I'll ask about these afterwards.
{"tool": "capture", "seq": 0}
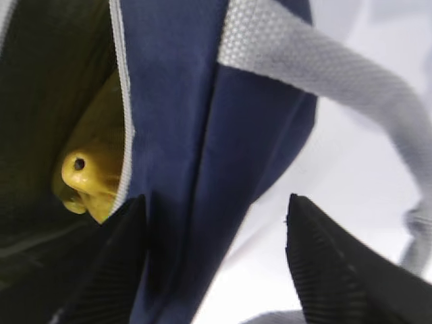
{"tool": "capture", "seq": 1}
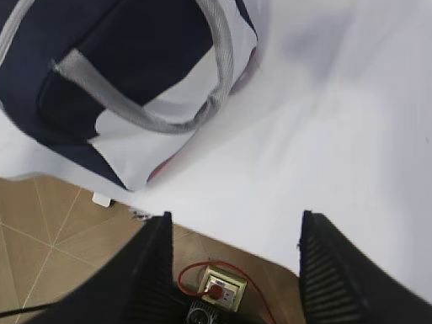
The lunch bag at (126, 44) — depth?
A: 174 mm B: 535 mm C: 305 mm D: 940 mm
C: 305 mm
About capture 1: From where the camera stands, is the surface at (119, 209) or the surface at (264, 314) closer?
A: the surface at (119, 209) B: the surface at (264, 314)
B: the surface at (264, 314)
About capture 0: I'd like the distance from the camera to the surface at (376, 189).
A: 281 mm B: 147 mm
A: 281 mm
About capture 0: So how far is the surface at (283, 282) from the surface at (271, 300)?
20 mm.
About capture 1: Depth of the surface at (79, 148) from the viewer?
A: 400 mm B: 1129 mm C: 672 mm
A: 400 mm
